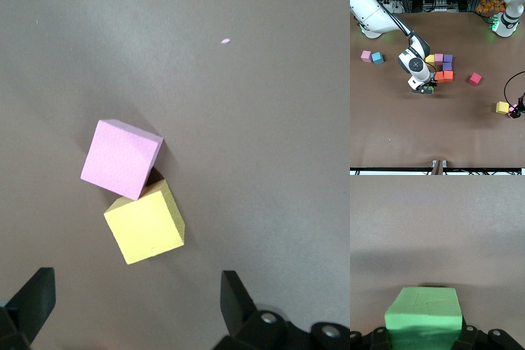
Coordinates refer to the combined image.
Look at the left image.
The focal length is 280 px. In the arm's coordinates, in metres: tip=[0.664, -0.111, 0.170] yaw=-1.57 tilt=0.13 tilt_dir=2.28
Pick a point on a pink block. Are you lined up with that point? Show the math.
Pink block: pixel (121, 158)
Spot straight below the gripper: (157, 221)
Gap right in the picture ≈ -0.032 m
Gap up in the picture ≈ 0.063 m
Picture right, in the arm's axes = (cos(yaw), sin(yaw)) = (cos(-1.57), sin(-1.57)) = (0.001, -1.000)
Picture up, in the arm's axes = (-sin(yaw), cos(yaw)) = (1.000, 0.001)
Move = gap right × picture right + gap up × picture up = -0.032 × (0.001, -1.000) + 0.063 × (1.000, 0.001) = (0.063, 0.032) m
Target = tip + move = (0.664, -0.111) + (0.063, 0.032) = (0.727, -0.079) m
Length of the move = √(0.063² + 0.032²) = 0.071 m
Lined up (within 0.02 m)? 0.071 ≥ 0.02, so no
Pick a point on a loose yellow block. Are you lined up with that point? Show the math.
Loose yellow block: pixel (144, 231)
Spot straight below the gripper: (157, 221)
Gap right in the picture ≈ -0.013 m
Gap up in the picture ≈ -0.011 m
Picture right, in the arm's axes = (cos(yaw), sin(yaw)) = (cos(-1.57), sin(-1.57)) = (0.001, -1.000)
Picture up, in the arm's axes = (-sin(yaw), cos(yaw)) = (1.000, 0.001)
Move = gap right × picture right + gap up × picture up = -0.013 × (0.001, -1.000) + (-0.011) × (1.000, 0.001) = (-0.011, 0.013) m
Target = tip + move = (0.664, -0.111) + (-0.011, 0.013) = (0.653, -0.098) m
Length of the move = √((-0.011)² + 0.013²) = 0.017 m
Lined up (within 0.02 m)? 0.017 < 0.02, so yes
